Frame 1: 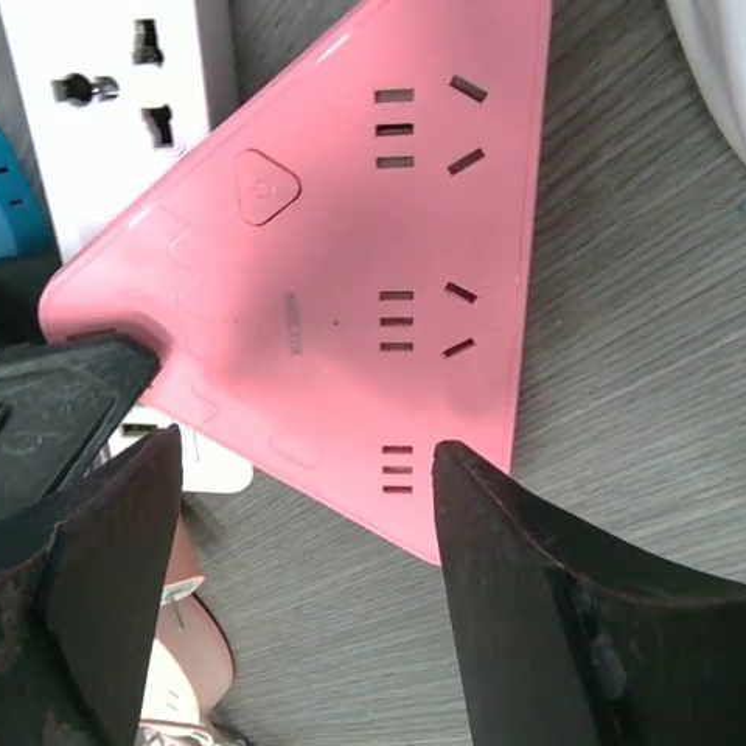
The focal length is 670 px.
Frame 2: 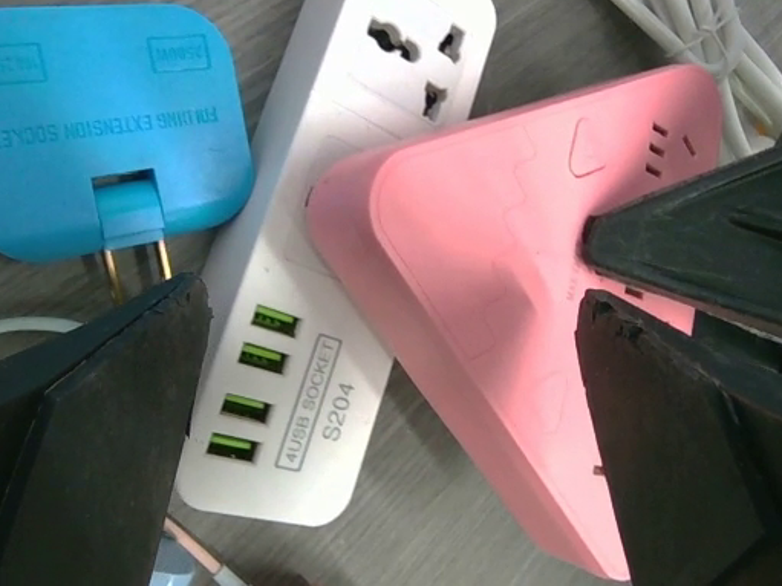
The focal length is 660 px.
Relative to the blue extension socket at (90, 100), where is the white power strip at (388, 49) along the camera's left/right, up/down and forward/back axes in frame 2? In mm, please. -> 67 right; 20 up; 34 forward
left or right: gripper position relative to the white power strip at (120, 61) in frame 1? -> right
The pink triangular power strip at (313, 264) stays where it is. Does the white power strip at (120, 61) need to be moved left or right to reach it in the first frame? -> right
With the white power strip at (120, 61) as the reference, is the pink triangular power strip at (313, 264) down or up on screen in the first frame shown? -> down
